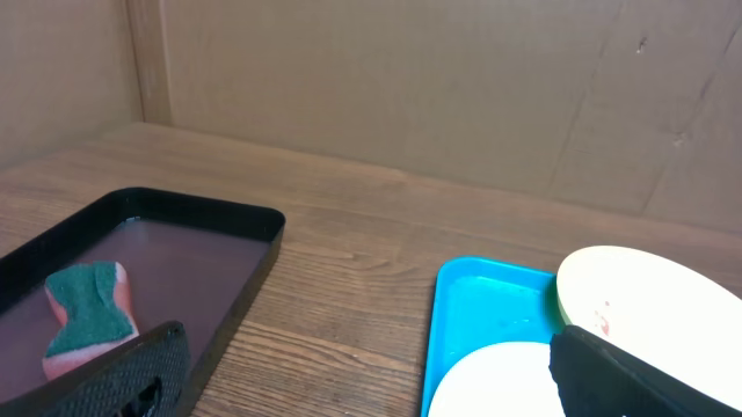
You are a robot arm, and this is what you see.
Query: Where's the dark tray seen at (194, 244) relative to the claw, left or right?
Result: For the dark tray seen at (194, 244), it's left.
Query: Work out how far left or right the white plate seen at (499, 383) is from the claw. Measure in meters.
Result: My estimate is 0.096 meters right.
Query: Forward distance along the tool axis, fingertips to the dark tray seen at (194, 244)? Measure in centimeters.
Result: About 25.7 centimeters along the axis.
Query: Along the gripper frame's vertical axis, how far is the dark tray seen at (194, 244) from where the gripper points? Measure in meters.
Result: Go 0.129 meters down.
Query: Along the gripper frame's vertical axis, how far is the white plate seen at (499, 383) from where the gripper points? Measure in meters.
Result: You'd move 0.169 meters down.
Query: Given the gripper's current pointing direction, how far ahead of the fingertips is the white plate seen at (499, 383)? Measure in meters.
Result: It's 0.124 meters.
